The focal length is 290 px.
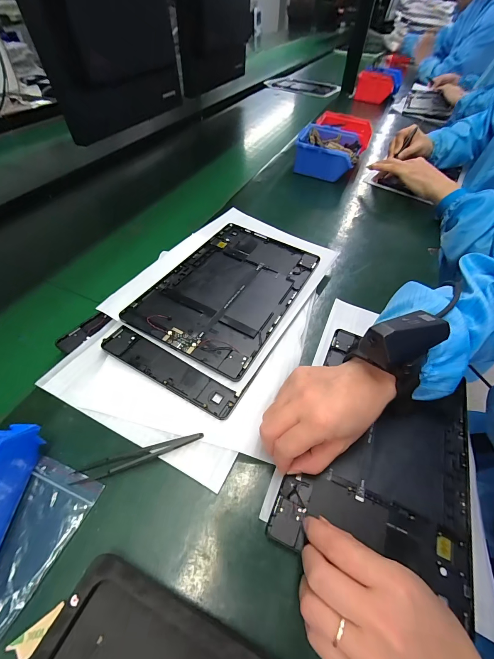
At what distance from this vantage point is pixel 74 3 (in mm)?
514

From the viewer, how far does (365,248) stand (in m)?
0.497

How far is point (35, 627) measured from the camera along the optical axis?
19.4 cm

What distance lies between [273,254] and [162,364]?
0.240 m

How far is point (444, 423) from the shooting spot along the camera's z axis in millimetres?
295

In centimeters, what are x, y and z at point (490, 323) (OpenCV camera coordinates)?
(22.2, -0.6, 25.5)

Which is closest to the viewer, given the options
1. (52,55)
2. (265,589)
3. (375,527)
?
(265,589)

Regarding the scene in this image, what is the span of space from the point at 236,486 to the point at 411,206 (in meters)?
0.779

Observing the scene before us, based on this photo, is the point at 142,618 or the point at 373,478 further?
the point at 373,478

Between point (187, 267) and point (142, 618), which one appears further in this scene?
point (187, 267)

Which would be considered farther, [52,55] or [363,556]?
[52,55]

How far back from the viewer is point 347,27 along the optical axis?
1.589m

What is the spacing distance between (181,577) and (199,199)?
687mm

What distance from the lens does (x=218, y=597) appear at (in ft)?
0.679

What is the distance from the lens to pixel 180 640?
7.14 inches

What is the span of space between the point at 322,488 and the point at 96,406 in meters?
0.224

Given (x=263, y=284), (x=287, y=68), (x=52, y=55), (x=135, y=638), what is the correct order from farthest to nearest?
(x=287, y=68), (x=52, y=55), (x=263, y=284), (x=135, y=638)

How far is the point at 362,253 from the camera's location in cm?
48.9

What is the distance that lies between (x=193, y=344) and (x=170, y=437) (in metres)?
0.098

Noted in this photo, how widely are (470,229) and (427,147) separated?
0.911 ft

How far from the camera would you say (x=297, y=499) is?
0.245 meters

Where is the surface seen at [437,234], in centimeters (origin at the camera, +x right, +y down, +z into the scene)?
(36.0, -18.0, 53.4)

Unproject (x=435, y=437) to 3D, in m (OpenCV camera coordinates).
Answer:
(0.194, 0.110, 0.287)
